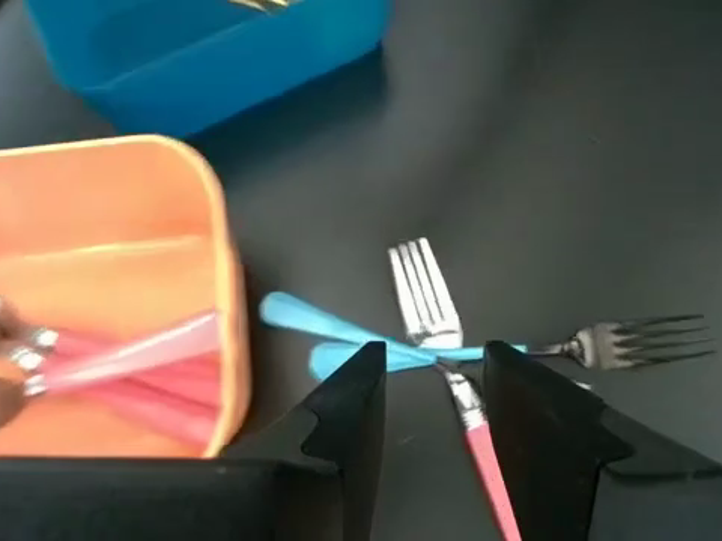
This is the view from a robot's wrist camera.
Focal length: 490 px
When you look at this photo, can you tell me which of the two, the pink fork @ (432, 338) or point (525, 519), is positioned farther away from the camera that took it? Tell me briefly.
The pink fork @ (432, 338), it's more distant.
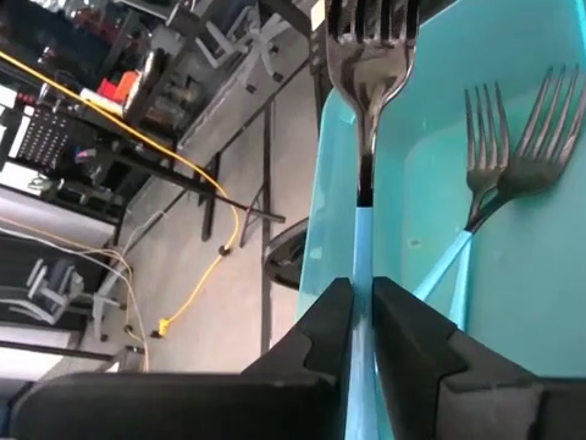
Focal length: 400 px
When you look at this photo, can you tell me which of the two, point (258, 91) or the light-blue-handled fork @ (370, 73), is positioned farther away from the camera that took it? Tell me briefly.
Point (258, 91), it's more distant.
